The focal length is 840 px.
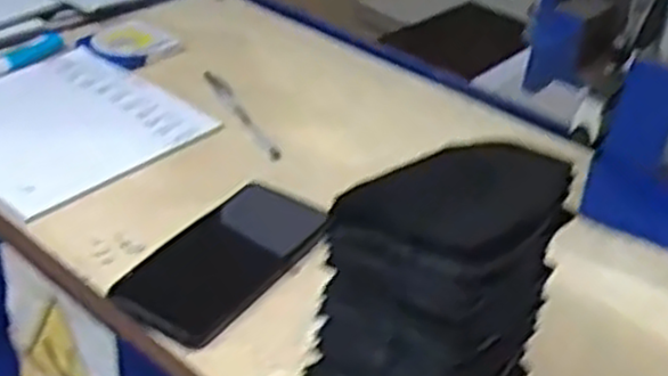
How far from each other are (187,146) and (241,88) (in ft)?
0.36

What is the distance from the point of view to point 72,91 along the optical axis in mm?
712

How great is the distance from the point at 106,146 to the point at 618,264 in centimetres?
39.0

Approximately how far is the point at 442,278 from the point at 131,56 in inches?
19.80

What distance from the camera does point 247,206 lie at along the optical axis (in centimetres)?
61.6

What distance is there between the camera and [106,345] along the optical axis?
519 millimetres

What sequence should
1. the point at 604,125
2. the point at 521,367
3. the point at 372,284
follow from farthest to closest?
the point at 604,125 → the point at 521,367 → the point at 372,284

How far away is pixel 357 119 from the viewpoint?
0.75m

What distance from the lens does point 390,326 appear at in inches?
14.93

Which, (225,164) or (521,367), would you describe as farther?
(225,164)

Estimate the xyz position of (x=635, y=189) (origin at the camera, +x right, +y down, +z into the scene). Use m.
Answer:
(0.220, 0.001, 0.615)

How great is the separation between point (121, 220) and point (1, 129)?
0.464 feet

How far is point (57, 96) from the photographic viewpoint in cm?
70.6

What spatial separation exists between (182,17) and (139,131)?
237mm

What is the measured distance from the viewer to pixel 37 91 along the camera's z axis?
71.0cm

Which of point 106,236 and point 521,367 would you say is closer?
point 521,367

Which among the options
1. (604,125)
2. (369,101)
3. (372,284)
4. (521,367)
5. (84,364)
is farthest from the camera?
(369,101)

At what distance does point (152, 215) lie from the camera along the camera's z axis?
589mm

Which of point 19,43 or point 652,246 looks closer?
point 652,246

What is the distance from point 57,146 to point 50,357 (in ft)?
0.52

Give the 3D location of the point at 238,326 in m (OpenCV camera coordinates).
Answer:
(-0.059, 0.086, 0.519)

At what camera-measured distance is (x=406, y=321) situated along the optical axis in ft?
1.22

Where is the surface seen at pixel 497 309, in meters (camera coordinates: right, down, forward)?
(0.071, 0.052, 0.364)
